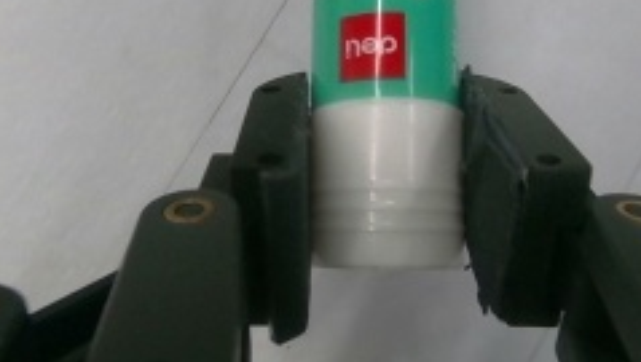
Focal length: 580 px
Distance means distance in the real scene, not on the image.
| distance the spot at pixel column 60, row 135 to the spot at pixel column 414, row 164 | 10.5 centimeters |
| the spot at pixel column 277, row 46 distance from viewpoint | 14.4 centimeters |
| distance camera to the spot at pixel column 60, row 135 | 15.0 centimeters |
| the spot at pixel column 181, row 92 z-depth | 14.7 centimeters |
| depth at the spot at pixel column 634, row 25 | 13.2 centimeters |
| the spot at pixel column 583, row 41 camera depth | 13.3 centimeters |
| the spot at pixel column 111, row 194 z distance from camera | 14.6 centimeters |
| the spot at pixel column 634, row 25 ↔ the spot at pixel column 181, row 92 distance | 10.9 centimeters |
